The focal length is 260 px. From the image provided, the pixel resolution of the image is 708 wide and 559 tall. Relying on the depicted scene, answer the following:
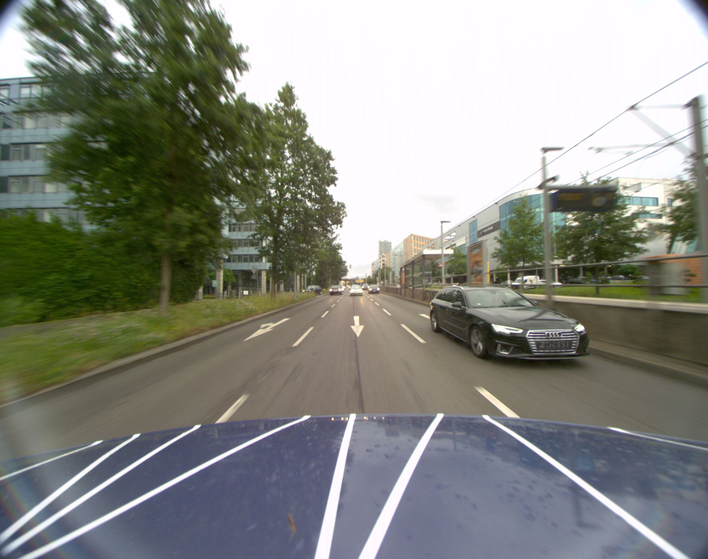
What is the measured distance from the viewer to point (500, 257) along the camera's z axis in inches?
1619

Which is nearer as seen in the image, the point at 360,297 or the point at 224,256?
the point at 224,256

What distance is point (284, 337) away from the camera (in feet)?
27.6

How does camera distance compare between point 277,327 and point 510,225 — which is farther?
point 510,225

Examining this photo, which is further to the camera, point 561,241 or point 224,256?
point 561,241

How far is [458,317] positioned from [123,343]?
27.4ft

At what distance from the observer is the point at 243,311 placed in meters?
11.9

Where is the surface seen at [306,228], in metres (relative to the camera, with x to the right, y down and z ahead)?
(-4.11, -4.43, 22.49)

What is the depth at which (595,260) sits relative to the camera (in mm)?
29605

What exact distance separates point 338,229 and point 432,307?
16.1 m

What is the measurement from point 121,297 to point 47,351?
33.3 ft

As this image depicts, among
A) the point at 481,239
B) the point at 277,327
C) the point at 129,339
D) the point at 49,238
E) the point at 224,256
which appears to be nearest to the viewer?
the point at 129,339

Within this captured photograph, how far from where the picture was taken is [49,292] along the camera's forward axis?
1096cm

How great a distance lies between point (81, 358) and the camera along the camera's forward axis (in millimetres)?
5451

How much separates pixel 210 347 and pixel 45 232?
11292 millimetres

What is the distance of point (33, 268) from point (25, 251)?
29.5 inches

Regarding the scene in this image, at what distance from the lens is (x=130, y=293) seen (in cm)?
1415

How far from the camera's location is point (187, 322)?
9.21 meters

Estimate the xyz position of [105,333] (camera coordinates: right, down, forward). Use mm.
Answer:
(-6111, 1328, 6303)

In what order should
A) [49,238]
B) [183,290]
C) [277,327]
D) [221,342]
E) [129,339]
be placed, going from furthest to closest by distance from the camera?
[183,290] > [49,238] > [277,327] > [221,342] > [129,339]

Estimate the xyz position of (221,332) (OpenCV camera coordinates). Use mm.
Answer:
(-4779, 1913, 9269)

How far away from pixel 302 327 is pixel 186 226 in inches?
207

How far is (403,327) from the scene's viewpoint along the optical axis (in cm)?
962
